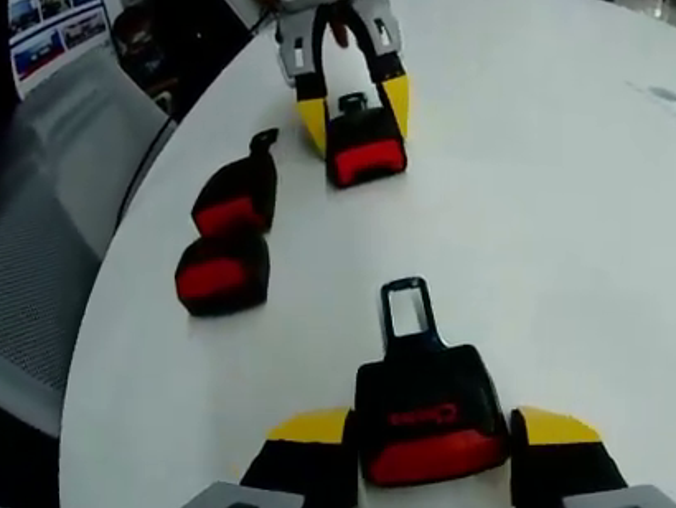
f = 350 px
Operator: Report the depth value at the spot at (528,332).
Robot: I'd say 5.4 in.
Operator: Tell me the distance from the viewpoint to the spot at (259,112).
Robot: The camera is 16.1 in from the spot at (259,112).
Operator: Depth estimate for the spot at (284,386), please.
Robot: 6.1 in from the camera.
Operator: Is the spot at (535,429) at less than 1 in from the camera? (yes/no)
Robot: No
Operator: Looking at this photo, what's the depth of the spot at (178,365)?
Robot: 7.0 in from the camera.
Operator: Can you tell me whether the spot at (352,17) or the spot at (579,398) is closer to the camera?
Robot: Closer: the spot at (579,398)
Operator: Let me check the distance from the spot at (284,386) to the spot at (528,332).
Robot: Roughly 4.6 in in a straight line.
